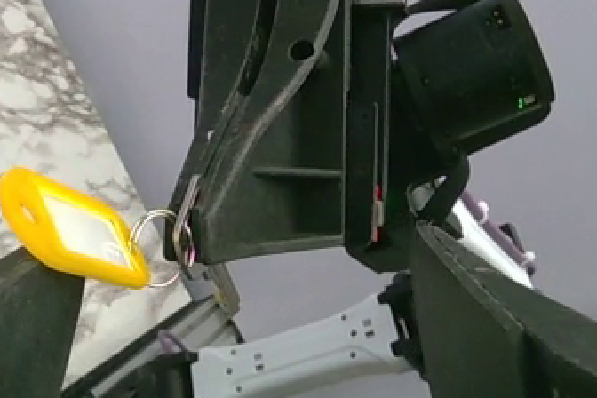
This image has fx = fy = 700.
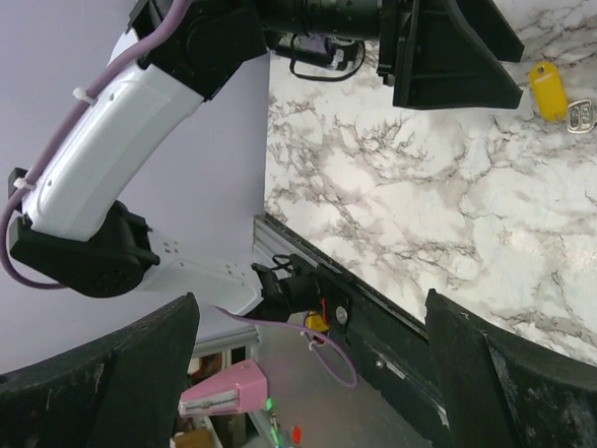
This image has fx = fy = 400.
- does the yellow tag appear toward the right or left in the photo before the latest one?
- left
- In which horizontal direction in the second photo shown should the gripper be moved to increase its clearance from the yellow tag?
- left
